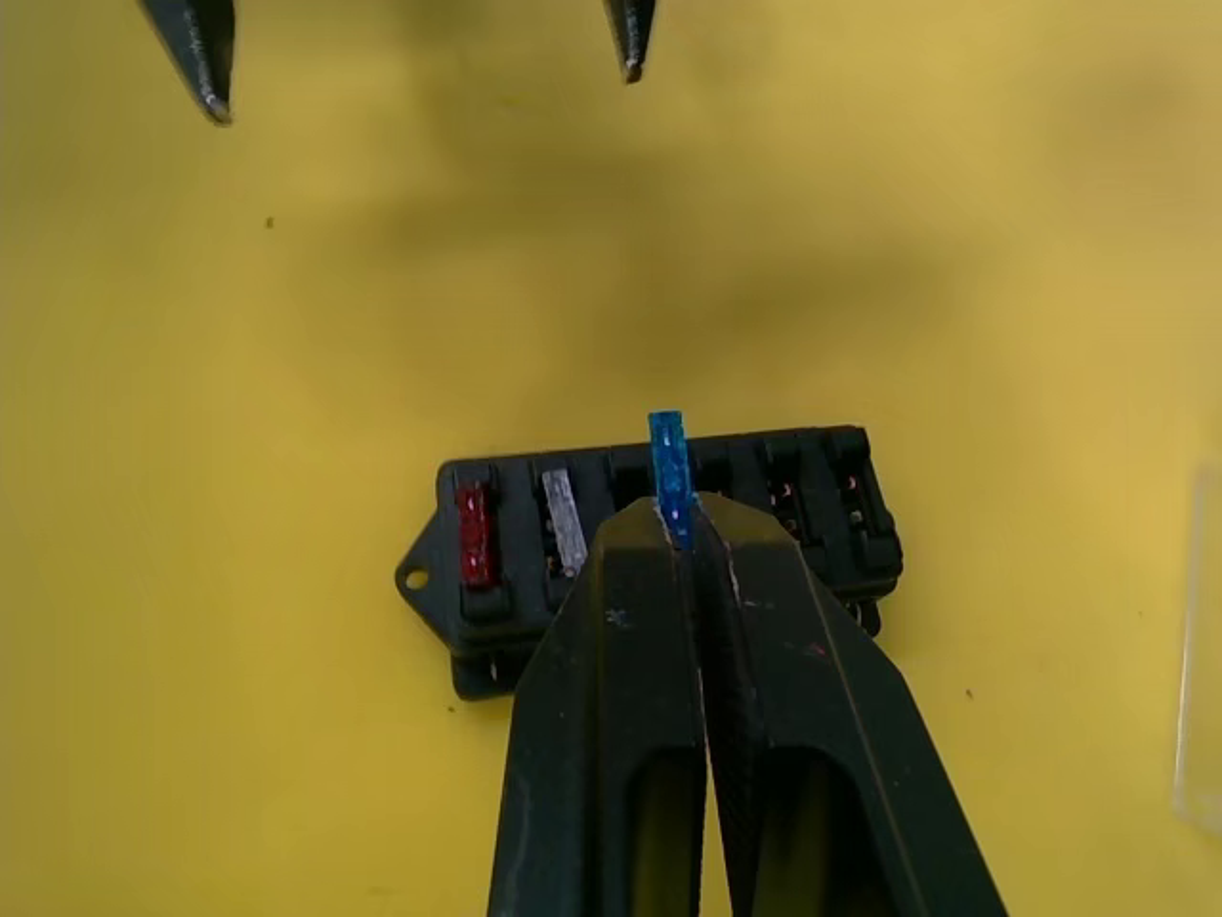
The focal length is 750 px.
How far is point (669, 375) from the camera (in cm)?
18.0
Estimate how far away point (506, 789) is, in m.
0.058
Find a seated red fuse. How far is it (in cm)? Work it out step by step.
Pixel: (478, 554)
Endpoints: (472, 486), (480, 587)
Apparent size = √((480 − 472)² + (587 − 486)²) = 101 px
Actual size ≈ 2.0 cm
Depth = focal length × actual size ÷ apparent size = 750 × 2.0 ÷ 101 = 14.9 cm
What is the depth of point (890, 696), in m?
0.064
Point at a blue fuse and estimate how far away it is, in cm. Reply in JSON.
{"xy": [669, 444], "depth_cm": 11.0}
